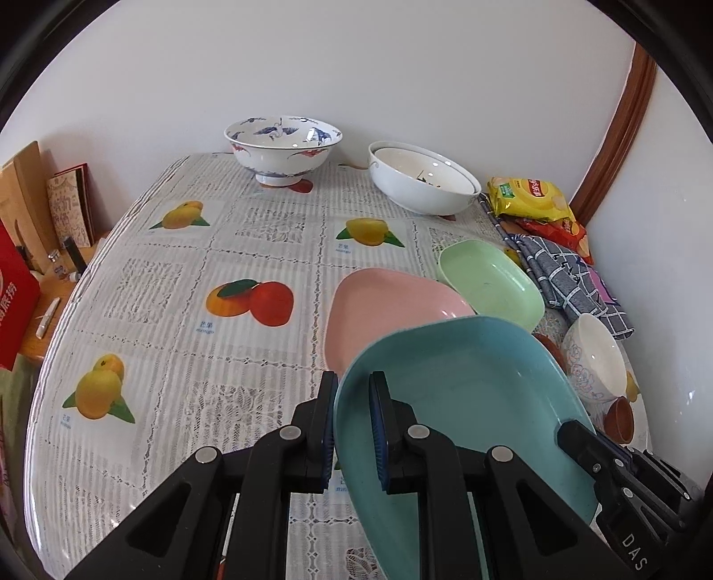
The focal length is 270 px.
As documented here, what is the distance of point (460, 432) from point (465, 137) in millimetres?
555

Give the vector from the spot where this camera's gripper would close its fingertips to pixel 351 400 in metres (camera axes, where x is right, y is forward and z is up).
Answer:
(0.000, -0.017, -0.004)

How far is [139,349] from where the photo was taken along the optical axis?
0.18 meters

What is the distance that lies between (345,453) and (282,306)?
0.557 ft

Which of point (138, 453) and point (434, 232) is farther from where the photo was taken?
point (434, 232)

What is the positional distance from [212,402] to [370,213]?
1.017 feet

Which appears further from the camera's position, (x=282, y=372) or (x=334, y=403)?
(x=282, y=372)

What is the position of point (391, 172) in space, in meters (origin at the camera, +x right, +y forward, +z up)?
(0.053, 0.340, 0.188)

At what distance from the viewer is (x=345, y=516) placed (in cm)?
15.0

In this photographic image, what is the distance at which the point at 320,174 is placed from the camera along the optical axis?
1.401ft

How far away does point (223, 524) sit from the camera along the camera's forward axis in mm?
53

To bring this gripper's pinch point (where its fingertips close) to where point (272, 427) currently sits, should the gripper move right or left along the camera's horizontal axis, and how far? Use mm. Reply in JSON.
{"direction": "left", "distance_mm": 57}

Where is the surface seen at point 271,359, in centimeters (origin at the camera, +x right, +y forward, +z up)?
(-6.5, 21.3, -3.9)

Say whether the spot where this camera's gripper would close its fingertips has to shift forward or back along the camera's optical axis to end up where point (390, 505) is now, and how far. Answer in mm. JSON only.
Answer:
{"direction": "back", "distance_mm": 36}

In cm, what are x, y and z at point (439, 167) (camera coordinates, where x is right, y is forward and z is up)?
(16.4, 44.7, 26.8)

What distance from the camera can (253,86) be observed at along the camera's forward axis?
13.50 inches

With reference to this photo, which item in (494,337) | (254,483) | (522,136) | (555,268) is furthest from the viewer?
(522,136)

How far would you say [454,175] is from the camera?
1.424 ft

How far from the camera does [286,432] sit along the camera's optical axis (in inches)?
3.10

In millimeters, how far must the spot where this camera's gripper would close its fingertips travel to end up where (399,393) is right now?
25

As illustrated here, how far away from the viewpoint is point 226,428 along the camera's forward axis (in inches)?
6.74

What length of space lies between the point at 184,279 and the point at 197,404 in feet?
0.43

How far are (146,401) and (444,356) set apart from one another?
0.716ft

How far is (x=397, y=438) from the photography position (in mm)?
76

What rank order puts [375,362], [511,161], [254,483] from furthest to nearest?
[511,161]
[375,362]
[254,483]

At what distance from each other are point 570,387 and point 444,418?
0.275 feet

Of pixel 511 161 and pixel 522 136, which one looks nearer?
pixel 522 136
